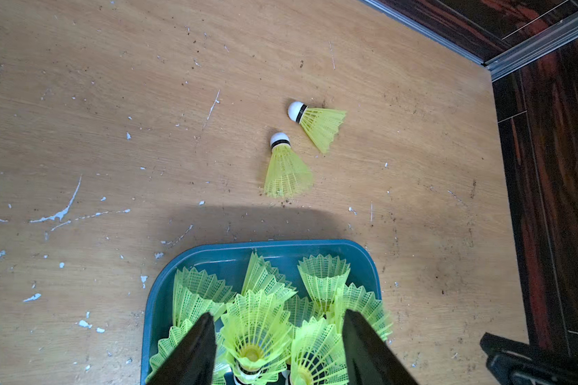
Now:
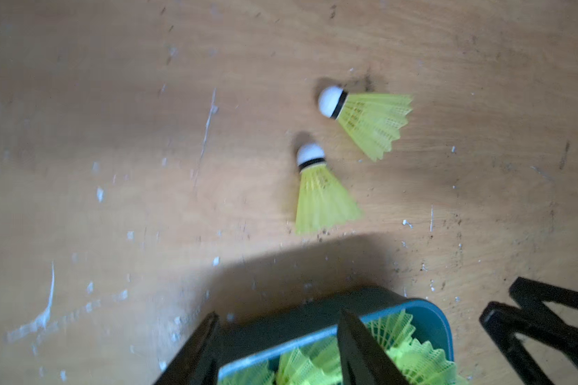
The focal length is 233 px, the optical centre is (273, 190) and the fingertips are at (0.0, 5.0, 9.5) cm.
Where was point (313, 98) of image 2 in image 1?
[285, 109]
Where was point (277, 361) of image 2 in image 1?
[244, 272]
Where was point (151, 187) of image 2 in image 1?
[165, 140]
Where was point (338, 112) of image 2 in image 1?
[300, 117]
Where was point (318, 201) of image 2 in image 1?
[282, 169]
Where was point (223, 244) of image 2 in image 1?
[208, 191]
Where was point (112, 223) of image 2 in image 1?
[132, 157]
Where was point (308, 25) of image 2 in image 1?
[285, 68]
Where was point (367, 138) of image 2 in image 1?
[318, 133]
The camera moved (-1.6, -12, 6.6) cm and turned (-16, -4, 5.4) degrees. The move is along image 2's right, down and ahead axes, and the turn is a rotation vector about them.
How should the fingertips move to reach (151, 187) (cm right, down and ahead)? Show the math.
In image 1: (165, 140)
Lens distortion: small
Corrected for the turn = (165, 140) rotated by (16, 4, -5.4) degrees = (167, 80)
Disparity in y = 80 - 187 = -107 px
Pixels from centre = 80 - 190 = -110 px
Depth = (focal length · move down - pixels from centre · move ahead) / disparity = (233 · (-12) - (-110) · 6.6) / (-107) = (-2796 - (-726)) / (-107) = -2070 / (-107) = 19.3 cm
Right of the camera = (x - centre x) · depth / focal length = (151 - 273) · 19.3 / 233 = -10.1 cm
Down from the camera = (y - centre y) · depth / focal length = (187 - 190) · 19.3 / 233 = -0.2 cm
Offset = (right, down, depth) - fingertips = (-10.1, -0.2, 19.3) - (0.0, 5.0, 9.5) = (-10.1, -5.2, 9.8) cm
Between the fingers? no
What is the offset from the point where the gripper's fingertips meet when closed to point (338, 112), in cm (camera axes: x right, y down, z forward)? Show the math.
In image 1: (300, 117)
Lens distortion: small
Corrected for the turn = (300, 117) rotated by (16, 4, -5.4) degrees = (310, 32)
Disparity in y = 32 - 112 = -80 px
Pixels from centre = 32 - 190 = -158 px
Depth = (focal length · move down - pixels from centre · move ahead) / disparity = (233 · (-12) - (-158) · 6.6) / (-80) = (-2796 - (-1042.8)) / (-80) = -1753.2 / (-80) = 21.9 cm
Right of the camera ≈ 6.1 cm
Down from the camera ≈ -6.9 cm
Offset = (right, down, depth) - fingertips = (6.1, -6.9, 21.9) - (0.0, 5.0, 9.5) = (6.1, -11.9, 12.4) cm
Between the fingers? no
